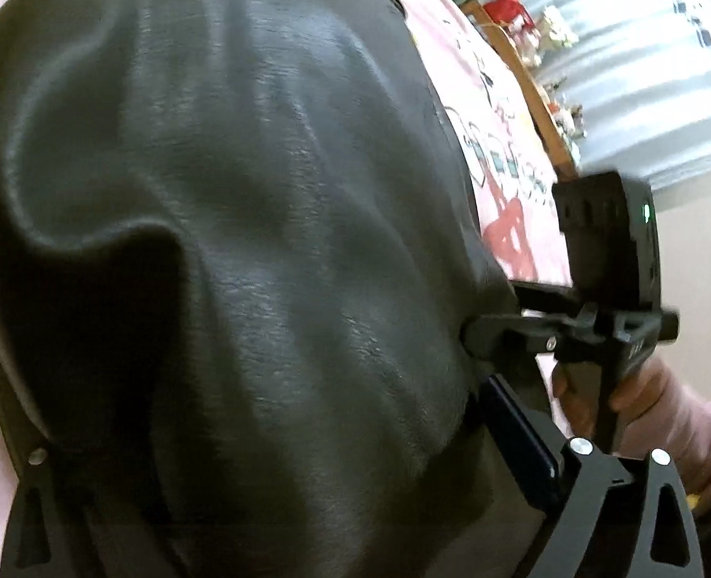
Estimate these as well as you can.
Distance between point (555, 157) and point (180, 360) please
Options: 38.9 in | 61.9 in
61.9 in

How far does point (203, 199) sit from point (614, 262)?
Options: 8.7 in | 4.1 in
8.7 in

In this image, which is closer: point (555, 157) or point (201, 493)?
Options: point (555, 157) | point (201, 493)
point (201, 493)

